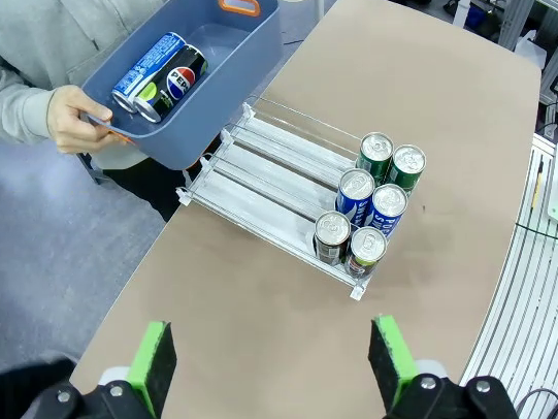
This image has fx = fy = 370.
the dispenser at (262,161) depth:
71.3cm
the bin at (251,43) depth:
47.7cm
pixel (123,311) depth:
62.1cm
